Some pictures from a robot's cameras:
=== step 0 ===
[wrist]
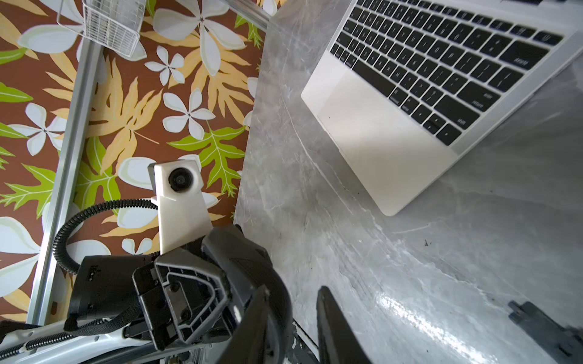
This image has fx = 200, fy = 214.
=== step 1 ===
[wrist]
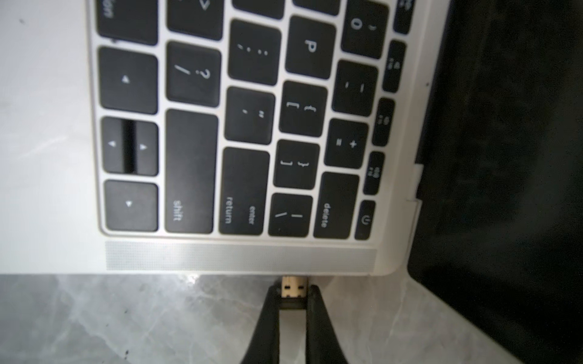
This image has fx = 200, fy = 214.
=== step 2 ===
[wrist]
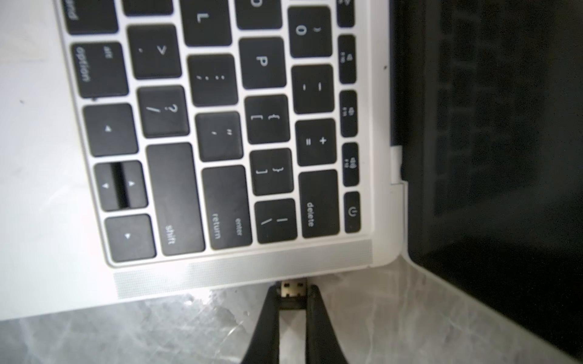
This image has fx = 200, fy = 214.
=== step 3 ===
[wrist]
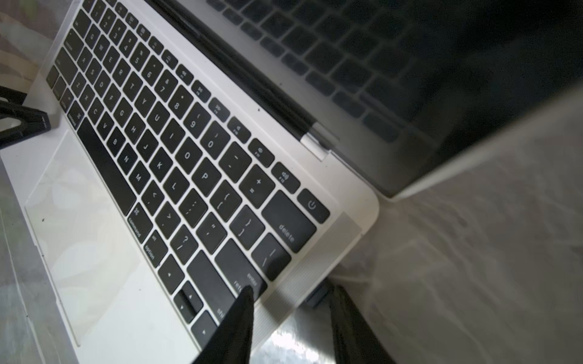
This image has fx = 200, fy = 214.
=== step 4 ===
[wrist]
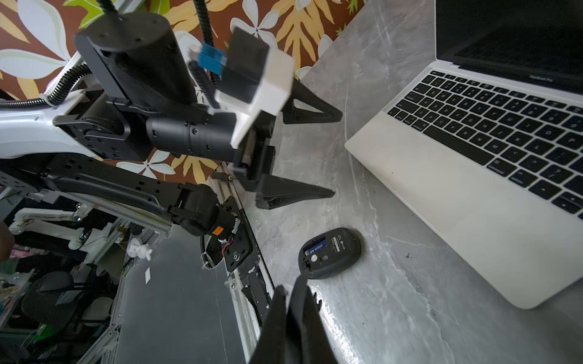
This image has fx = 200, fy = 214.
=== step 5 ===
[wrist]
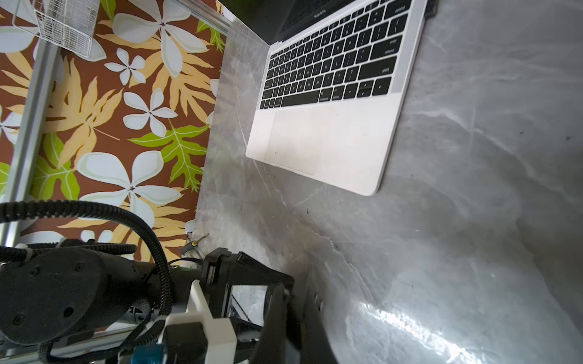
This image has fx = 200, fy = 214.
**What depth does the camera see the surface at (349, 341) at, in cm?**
Depth: 19.9 cm.

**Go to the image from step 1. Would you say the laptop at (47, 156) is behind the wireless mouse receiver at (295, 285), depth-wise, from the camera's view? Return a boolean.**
false

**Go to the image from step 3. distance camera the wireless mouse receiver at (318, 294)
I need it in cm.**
That's 9.3 cm.

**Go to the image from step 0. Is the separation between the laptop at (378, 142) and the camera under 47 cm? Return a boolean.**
true

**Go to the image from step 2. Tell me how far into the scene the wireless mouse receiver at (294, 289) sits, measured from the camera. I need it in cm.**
8.5 cm, roughly.

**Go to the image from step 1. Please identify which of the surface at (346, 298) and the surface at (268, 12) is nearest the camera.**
I'd say the surface at (268, 12).

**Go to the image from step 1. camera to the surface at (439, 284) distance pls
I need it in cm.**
The camera is 8.0 cm from the surface at (439, 284).

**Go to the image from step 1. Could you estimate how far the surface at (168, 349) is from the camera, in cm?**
9.0 cm, roughly.

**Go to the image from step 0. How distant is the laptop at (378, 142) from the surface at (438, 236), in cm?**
About 12.4 cm.

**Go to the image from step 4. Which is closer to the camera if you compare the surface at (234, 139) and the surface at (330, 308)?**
The surface at (234, 139) is the nearer one.

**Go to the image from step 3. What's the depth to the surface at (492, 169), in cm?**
Close to 7.9 cm.

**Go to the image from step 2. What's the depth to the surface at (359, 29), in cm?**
I'd estimate 7.2 cm.

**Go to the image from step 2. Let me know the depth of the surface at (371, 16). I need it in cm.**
Roughly 7.2 cm.

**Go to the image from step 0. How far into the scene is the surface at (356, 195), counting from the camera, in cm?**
I'd estimate 29.8 cm.

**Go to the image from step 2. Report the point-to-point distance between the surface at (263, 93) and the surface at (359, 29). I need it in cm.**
roughly 4.0 cm

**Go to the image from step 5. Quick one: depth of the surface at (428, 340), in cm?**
15.1 cm, roughly.

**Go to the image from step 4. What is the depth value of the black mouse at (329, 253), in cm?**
It's about 29.6 cm away.

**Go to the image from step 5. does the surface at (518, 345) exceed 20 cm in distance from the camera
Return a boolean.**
false

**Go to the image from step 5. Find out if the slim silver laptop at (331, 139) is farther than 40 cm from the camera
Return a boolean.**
false

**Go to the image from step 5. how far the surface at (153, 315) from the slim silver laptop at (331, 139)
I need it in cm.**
roughly 26.1 cm

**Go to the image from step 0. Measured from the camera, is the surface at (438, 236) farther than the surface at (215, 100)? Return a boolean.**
false

